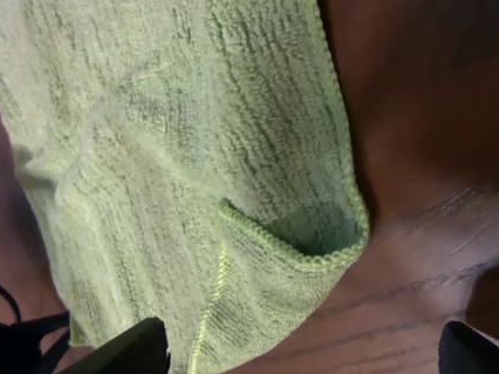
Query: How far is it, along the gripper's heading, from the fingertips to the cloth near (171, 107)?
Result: 78 millimetres
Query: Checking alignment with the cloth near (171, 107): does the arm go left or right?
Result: left
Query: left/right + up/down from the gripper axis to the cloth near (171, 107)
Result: 50 millimetres to the left and 46 millimetres up
